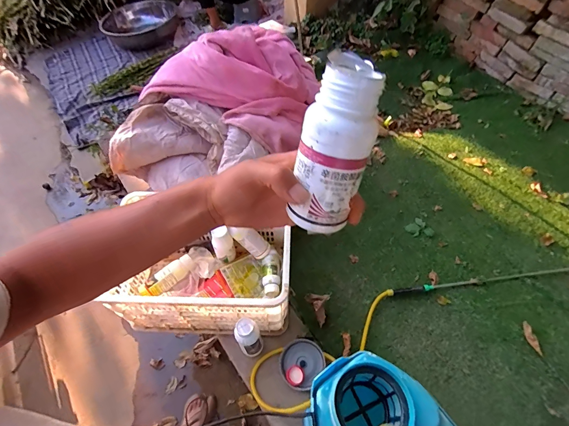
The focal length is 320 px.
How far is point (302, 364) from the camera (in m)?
0.932
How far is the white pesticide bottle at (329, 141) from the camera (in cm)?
25.6
